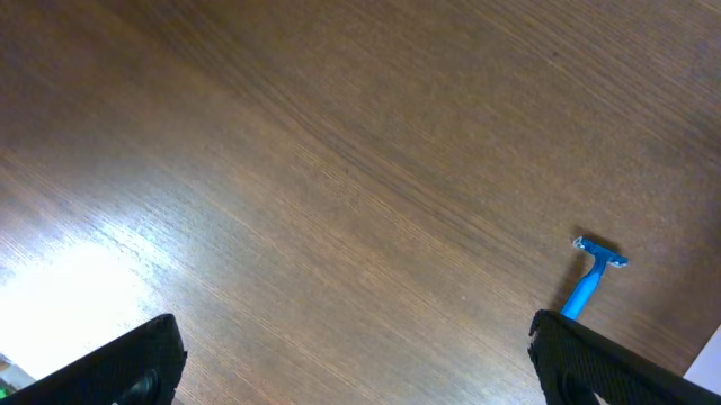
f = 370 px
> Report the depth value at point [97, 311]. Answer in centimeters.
Approx. 38.1 centimeters.
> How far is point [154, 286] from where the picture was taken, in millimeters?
Approx. 370 millimeters.
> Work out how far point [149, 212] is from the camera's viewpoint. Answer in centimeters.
Approx. 36.6 centimeters.
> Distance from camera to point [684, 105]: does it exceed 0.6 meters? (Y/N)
N.
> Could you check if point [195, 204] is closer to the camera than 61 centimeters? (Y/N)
Y.
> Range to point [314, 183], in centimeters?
Approx. 34.4 centimeters.
